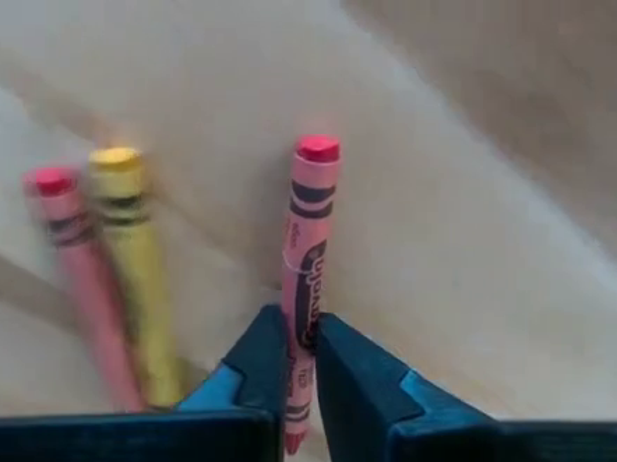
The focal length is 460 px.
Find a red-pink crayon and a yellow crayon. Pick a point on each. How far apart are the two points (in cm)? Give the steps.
Red-pink crayon: pixel (50, 182), depth ≈ 9.0 cm
Yellow crayon: pixel (115, 162), depth ≈ 8.8 cm
Offset across the image ≈ 1.4 cm
Depth offset = 9.0 - 8.8 = 0.2 cm
Straight-line distance = √(offset across the image² + depth offset²) = √(1.4² + 0.2²) = 1.4 cm
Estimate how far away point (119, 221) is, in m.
0.094
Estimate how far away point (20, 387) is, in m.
0.129
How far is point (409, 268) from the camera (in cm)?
10.4
